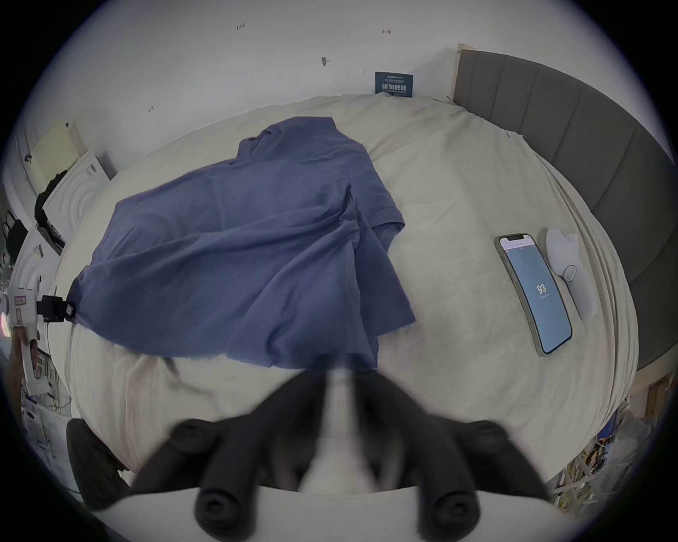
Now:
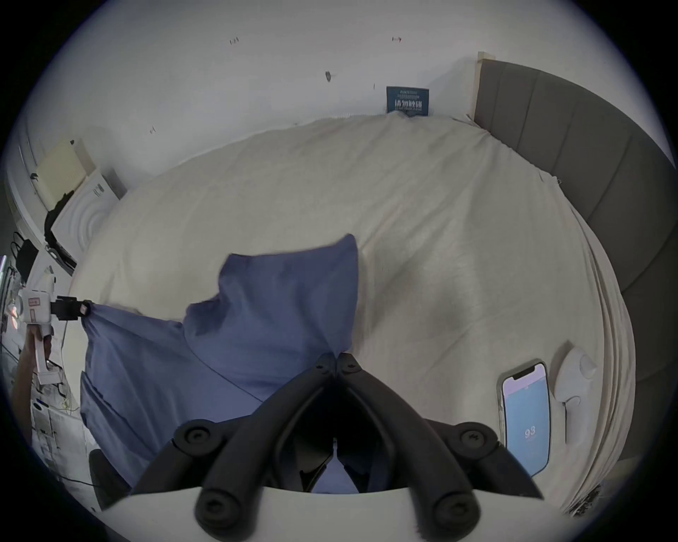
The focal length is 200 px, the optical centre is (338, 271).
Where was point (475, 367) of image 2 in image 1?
[470, 224]
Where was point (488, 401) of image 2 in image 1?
[491, 251]
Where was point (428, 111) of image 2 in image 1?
[412, 93]
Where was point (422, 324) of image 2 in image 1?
[420, 195]
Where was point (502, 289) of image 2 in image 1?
[479, 184]
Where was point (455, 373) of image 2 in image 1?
[455, 226]
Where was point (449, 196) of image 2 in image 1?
[429, 135]
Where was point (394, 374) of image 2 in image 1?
[405, 223]
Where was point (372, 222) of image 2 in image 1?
[370, 145]
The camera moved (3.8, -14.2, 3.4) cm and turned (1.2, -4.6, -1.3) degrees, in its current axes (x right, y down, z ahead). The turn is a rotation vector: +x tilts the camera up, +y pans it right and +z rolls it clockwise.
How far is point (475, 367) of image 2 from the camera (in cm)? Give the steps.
Match in image 1: (470, 224)
Lens distortion: too large to triangulate
Estimated depth ≈ 15.3 cm
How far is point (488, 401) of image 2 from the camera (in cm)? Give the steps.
Match in image 1: (491, 251)
Lens distortion: too large to triangulate
Estimated depth ≈ 13.2 cm
